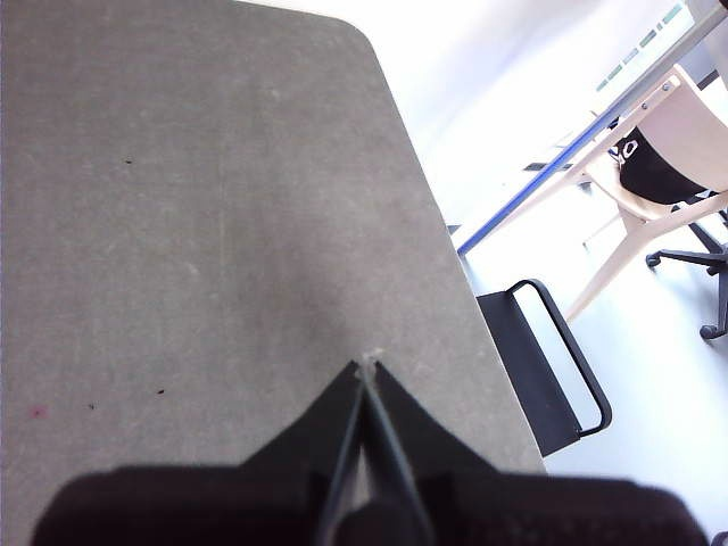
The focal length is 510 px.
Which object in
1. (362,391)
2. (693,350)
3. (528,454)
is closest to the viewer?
(362,391)

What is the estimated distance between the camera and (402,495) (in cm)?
8.3

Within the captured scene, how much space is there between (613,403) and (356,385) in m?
1.88

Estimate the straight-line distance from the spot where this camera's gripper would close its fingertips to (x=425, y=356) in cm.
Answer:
45.0

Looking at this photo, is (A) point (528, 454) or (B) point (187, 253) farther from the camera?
(A) point (528, 454)

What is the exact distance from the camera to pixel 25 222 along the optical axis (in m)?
0.46

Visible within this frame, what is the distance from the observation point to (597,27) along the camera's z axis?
102.5cm

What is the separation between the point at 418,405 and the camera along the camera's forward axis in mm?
104

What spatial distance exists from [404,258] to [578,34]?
2.305 feet

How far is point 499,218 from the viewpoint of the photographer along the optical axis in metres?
1.14

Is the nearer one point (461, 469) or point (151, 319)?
point (461, 469)

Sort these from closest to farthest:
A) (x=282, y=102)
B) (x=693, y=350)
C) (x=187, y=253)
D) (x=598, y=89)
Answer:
1. (x=187, y=253)
2. (x=282, y=102)
3. (x=598, y=89)
4. (x=693, y=350)

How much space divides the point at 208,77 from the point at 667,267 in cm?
229.1

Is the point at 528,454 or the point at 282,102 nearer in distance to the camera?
the point at 528,454

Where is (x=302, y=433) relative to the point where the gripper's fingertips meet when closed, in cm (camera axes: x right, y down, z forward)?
(-1.2, 0.2, -4.4)

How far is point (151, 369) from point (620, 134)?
53.50 inches

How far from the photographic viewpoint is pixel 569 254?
206.6 cm

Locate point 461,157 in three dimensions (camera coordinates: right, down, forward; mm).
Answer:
(227, -294, 1322)

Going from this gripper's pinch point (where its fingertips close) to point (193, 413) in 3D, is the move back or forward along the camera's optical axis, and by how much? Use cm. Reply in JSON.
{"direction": "forward", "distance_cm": 30.8}

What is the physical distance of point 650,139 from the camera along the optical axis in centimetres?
135.0

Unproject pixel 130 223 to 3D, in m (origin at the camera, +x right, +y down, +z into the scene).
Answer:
(-0.235, -0.046, 0.499)

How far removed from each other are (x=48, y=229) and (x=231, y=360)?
200mm

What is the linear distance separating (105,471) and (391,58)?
789 millimetres

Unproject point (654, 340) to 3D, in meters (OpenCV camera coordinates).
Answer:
(1.103, 0.272, 2.020)

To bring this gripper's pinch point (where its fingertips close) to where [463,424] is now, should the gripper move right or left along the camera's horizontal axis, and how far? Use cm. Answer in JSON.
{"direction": "right", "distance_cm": 9.7}

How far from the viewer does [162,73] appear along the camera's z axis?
0.61 metres

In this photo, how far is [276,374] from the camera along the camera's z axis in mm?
491
